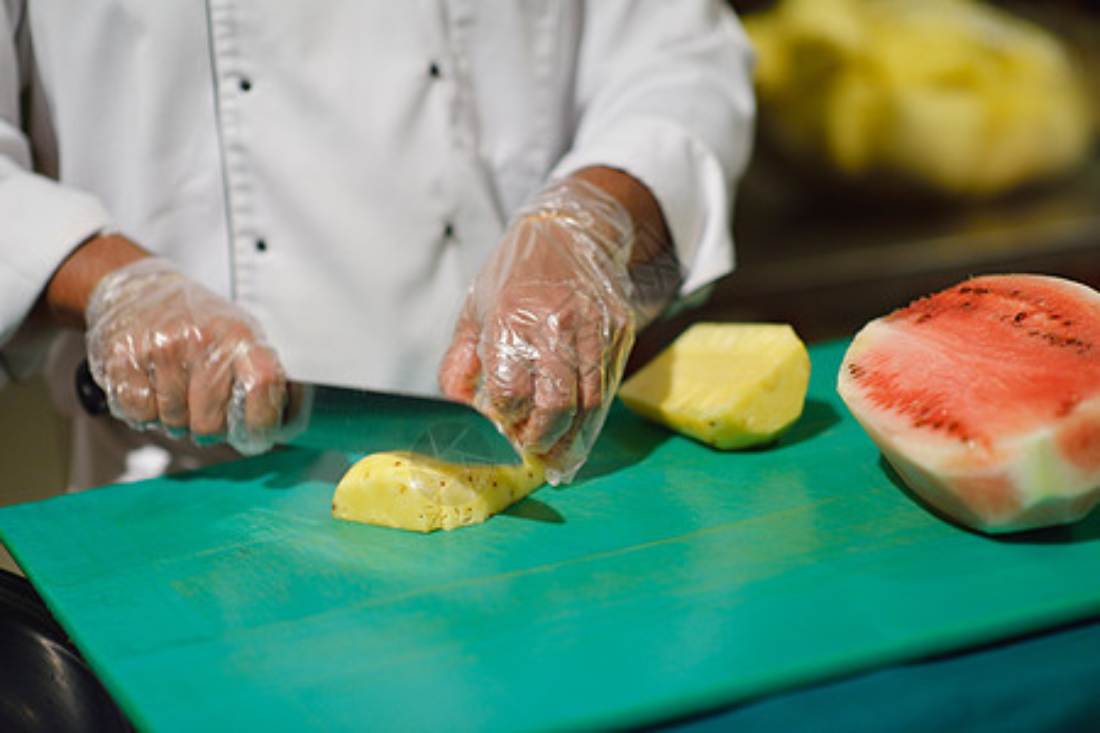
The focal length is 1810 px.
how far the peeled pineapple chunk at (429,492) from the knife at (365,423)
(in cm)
Best guess: 8.5 cm.
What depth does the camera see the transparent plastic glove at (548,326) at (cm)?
I'd say 108.5 cm.
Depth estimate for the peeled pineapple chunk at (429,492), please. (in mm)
1050 mm from the camera.
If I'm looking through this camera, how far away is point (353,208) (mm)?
Approximately 1295 mm.
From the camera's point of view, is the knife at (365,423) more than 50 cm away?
yep
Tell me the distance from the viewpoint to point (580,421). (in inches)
The camera is 42.6 in from point (580,421).
